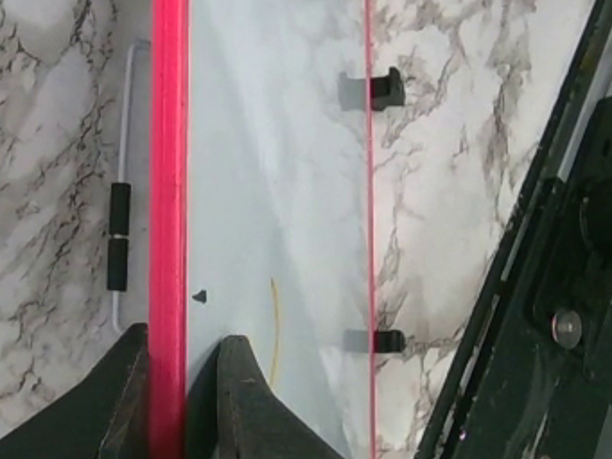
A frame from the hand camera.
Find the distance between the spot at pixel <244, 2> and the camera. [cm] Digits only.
18.0
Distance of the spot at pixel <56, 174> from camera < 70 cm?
Yes
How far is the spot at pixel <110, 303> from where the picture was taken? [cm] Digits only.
34.0
